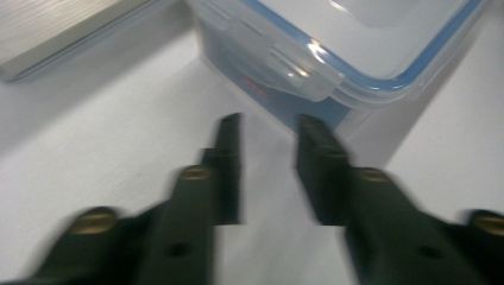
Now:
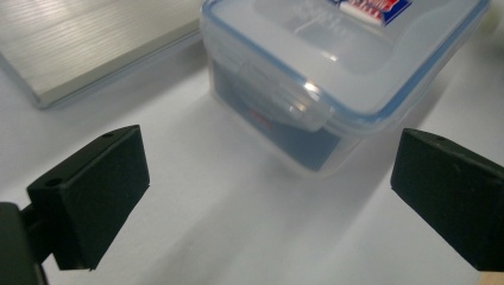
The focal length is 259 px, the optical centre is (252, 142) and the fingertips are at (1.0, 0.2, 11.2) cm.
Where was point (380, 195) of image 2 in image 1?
[393, 169]
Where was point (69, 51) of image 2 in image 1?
[32, 11]
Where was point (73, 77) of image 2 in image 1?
[39, 43]
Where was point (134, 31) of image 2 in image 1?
out of view
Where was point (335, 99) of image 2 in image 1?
[345, 61]
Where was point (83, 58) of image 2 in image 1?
[50, 20]
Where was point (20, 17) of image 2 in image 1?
out of view
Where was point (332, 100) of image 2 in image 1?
[341, 63]
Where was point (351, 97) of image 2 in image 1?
[364, 59]
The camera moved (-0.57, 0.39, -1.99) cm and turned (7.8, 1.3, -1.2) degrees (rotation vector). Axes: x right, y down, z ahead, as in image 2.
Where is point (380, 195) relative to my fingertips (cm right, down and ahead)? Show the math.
Same point in image 1: (393, 169)
Lens distortion: small
With the camera's turn undone = (393, 169) rotated by (-7.8, -1.3, 1.2) degrees = (388, 208)
Shift in y = 208 - 195 = 13 px
Pixels from centre = 208 - 142 = 66 px
Depth = (focal length × move down - pixels from centre × move ahead) / shift = (259 × 0.39 - 66 × (-1.99)) / 13 = (101.01 - (-131.34)) / 13 = 232.35 / 13 = 17.9 cm
Right of the camera = (x - centre x) × depth / focal length = (380 - 252) × 17.9 / 259 = 8.8 cm
Down from the camera = (y - centre y) × depth / focal length = (195 - 142) × 17.9 / 259 = 3.7 cm
From the fingertips = (right, down, depth) - fingertips = (8.8, 3.7, 17.9) - (1.0, 0.2, 11.2) = (7.8, 3.5, 6.7) cm
Between the fingers? no
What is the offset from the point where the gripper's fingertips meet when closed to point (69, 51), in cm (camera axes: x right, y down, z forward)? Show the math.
Same point in image 1: (32, 11)
Lens distortion: small
With the camera's turn undone = (32, 11) rotated by (-7.8, -1.3, 1.2) degrees = (37, 46)
Shift in x = 37 - 69 = -32 px
Pixels from centre = 37 - 252 = -215 px
Depth = (focal length × move right - pixels from centre × move ahead) / shift = (259 × (-0.57) - (-215) × (-1.99)) / (-32) = (-147.63 - 427.85) / (-32) = -575.48 / (-32) = 18.0 cm
Right of the camera ≈ -12.9 cm
Down from the camera ≈ -6.4 cm
From the fingertips = (right, down, depth) - fingertips = (-12.9, -6.4, 18.0) - (1.0, 0.2, 11.2) = (-13.9, -6.6, 6.8) cm
Between the fingers? no
